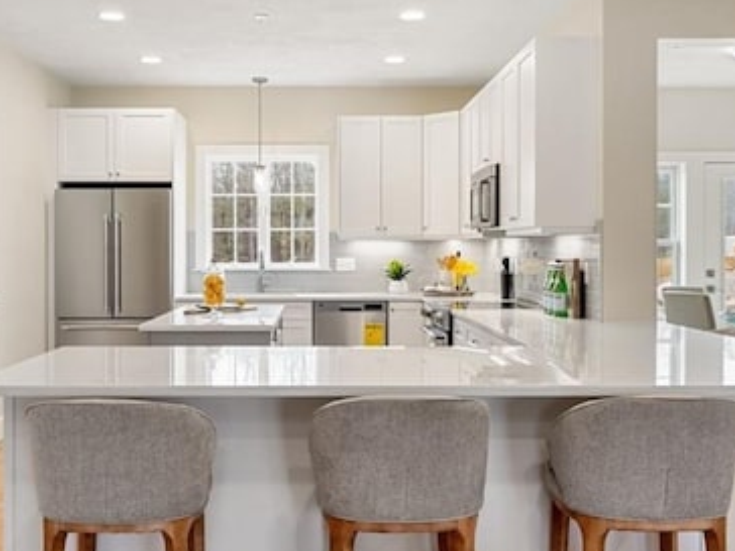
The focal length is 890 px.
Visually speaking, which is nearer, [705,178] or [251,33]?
[251,33]

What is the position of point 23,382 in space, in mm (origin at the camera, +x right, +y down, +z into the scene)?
(-927, 288, 2374)

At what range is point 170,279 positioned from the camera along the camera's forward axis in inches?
260

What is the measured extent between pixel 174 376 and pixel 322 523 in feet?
2.09

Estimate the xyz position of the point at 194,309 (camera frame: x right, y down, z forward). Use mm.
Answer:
(-1090, 216, 5585)

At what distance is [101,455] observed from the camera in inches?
86.4

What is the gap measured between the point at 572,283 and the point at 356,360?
2.28m

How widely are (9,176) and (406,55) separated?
9.21 ft

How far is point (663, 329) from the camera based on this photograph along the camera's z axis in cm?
407

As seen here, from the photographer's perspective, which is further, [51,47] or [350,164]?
[350,164]

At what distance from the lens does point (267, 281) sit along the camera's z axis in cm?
749

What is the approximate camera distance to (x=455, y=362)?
112 inches

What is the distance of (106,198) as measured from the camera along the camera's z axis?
659cm

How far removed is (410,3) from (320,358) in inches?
104

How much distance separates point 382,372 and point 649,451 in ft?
2.49

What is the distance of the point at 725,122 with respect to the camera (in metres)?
7.53

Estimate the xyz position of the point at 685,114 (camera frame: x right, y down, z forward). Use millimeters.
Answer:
(2662, -1354, 7518)

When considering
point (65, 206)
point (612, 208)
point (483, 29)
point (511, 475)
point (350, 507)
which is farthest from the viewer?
point (65, 206)

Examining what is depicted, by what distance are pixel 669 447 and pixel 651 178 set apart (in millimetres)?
2433

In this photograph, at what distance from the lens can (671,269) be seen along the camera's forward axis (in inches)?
300

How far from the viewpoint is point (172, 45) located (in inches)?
228

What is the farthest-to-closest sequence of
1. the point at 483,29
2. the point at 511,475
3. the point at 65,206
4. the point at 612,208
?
the point at 65,206, the point at 483,29, the point at 612,208, the point at 511,475

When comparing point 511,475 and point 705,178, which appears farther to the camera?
point 705,178
